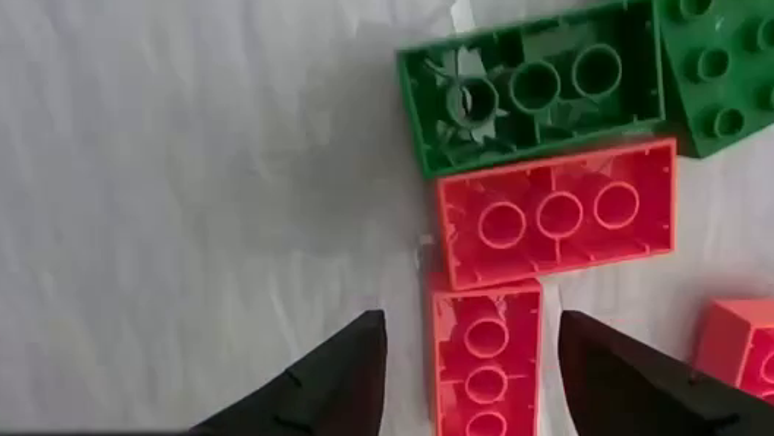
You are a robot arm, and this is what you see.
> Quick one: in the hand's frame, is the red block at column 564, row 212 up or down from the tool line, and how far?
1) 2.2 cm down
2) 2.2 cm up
2)
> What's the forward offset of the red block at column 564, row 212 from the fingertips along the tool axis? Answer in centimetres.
2.5 cm
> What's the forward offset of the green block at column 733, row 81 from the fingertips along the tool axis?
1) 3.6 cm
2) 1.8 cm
1)
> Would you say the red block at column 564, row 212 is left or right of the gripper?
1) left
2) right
2)
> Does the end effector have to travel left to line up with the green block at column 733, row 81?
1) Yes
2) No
2)
